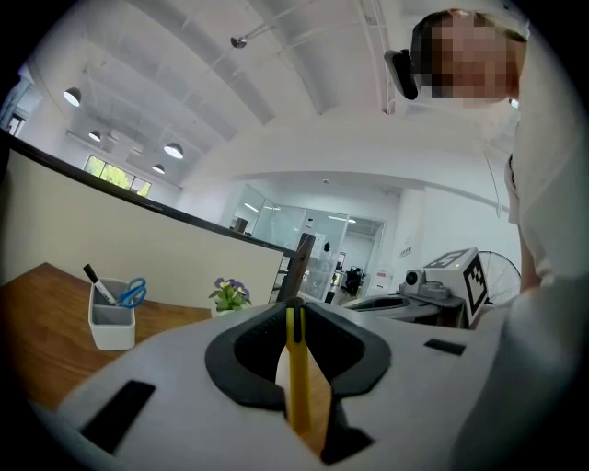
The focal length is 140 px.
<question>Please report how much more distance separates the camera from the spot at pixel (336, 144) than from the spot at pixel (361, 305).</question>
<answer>Close to 1.65 meters.</answer>
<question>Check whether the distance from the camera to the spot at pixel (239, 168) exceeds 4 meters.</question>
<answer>no</answer>
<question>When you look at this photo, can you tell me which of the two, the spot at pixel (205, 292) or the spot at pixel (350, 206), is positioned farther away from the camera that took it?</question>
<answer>The spot at pixel (350, 206).</answer>
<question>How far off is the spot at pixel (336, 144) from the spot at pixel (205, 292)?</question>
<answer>My estimate is 2.25 meters.</answer>
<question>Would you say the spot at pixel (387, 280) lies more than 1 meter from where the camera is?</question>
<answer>yes</answer>
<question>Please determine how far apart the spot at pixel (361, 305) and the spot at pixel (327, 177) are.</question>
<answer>Just about 2.01 meters.</answer>
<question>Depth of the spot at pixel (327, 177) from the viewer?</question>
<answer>Depth: 1.89 meters.</answer>
